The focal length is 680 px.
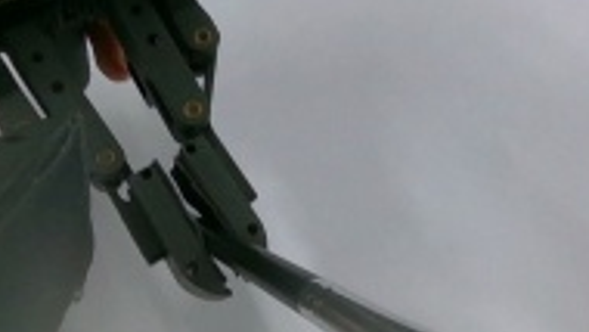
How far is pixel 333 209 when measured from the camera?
0.254 meters

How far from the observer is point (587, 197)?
226mm

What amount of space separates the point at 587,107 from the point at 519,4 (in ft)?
0.218

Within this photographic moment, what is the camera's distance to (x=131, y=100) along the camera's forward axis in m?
0.333

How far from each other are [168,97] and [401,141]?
0.360 feet

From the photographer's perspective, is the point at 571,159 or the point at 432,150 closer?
the point at 571,159

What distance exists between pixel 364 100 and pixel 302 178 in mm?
44

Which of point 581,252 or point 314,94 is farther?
point 314,94

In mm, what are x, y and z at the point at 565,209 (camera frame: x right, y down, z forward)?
(90, 14, 225)

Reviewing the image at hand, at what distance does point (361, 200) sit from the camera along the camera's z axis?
0.829 feet

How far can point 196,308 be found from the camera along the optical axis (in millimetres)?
246

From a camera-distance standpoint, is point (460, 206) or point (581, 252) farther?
point (460, 206)

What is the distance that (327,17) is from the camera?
32.8 centimetres

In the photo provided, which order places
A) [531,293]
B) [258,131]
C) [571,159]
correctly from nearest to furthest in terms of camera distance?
[531,293], [571,159], [258,131]

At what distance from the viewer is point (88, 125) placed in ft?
0.579

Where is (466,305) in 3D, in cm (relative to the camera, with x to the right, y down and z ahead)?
(5.4, 4.3, 21.6)

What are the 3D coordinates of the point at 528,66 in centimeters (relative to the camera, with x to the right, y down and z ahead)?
(9.4, -4.0, 26.8)

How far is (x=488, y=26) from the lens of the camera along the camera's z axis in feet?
0.949

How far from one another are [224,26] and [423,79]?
0.119m

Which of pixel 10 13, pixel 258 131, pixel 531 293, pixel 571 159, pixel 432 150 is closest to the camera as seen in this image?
pixel 10 13

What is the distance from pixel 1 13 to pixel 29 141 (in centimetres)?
10.6

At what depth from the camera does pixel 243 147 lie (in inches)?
11.40

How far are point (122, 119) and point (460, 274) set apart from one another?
0.182 meters
